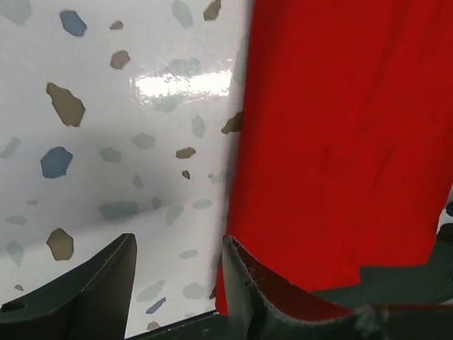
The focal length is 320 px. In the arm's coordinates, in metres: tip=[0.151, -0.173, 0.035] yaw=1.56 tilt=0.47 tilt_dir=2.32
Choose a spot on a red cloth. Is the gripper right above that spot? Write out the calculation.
Red cloth: pixel (344, 169)
Going straight down, the gripper lands at: (161, 207)
Gap right in the picture ≈ 0.120 m
Gap up in the picture ≈ 0.003 m
Picture right, in the arm's axes = (cos(yaw), sin(yaw)) = (cos(1.56), sin(1.56)) = (0.011, 1.000)
Picture up, in the arm's axes = (-sin(yaw), cos(yaw)) = (-1.000, 0.011)
Move = gap right * picture right + gap up * picture up = 0.120 * (0.011, 1.000) + 0.003 * (-1.000, 0.011) = (-0.002, 0.120) m
Goal = tip + move = (0.151, -0.173) + (-0.002, 0.120) = (0.149, -0.053) m
Distance to move = sqrt((-0.002)^2 + 0.120^2) = 0.120 m
Lined up (within 0.02 m)? 0.120 >= 0.02, so no
